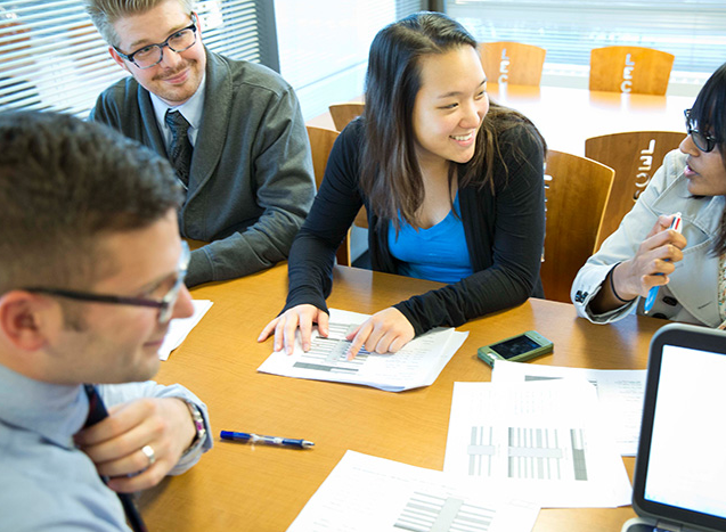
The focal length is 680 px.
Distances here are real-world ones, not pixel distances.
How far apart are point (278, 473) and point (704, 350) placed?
661 mm

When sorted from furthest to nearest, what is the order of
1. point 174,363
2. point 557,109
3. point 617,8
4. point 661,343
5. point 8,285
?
point 617,8 → point 557,109 → point 174,363 → point 661,343 → point 8,285

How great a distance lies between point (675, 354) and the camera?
0.87 metres

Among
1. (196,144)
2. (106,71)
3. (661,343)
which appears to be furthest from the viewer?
(106,71)

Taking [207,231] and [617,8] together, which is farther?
[617,8]

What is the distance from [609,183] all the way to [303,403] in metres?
0.99

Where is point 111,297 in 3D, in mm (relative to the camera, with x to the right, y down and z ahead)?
(-255, 32, 694)

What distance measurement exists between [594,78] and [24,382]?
337 centimetres

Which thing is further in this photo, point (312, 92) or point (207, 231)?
point (312, 92)

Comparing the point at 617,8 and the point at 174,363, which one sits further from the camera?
the point at 617,8

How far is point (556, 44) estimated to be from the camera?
4604 mm

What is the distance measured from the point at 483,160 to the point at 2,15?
5.28ft

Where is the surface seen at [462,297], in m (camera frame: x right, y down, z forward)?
(0.22, 0.07, 1.48)

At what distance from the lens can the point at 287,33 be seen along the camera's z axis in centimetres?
339

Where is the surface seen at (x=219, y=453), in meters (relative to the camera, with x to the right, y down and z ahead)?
(-0.24, 0.32, 1.16)

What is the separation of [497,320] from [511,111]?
0.56 meters

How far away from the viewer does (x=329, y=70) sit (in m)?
3.80

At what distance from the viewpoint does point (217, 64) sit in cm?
195

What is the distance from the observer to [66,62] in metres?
2.38

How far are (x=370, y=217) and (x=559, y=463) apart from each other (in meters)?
0.90

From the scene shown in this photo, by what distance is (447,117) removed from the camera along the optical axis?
5.07 feet

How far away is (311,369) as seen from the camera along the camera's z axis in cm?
136

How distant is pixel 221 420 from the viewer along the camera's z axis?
1.23 metres
